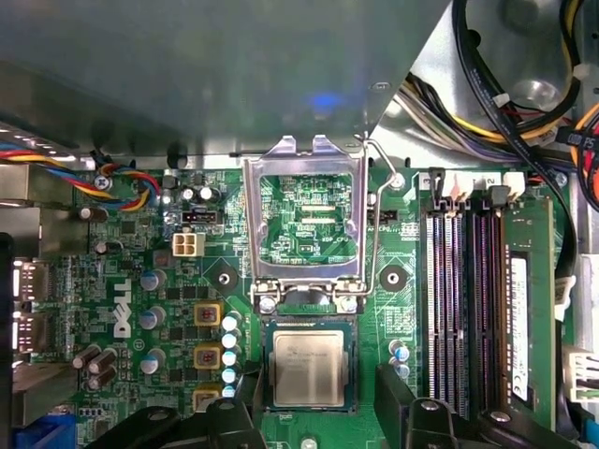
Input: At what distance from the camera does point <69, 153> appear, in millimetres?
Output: 168mm
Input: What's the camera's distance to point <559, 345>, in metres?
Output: 0.14m
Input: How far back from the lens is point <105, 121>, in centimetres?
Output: 13cm
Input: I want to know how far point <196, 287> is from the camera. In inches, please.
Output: 7in
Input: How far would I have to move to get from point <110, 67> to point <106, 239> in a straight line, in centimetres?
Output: 10cm
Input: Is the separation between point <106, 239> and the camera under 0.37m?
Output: yes
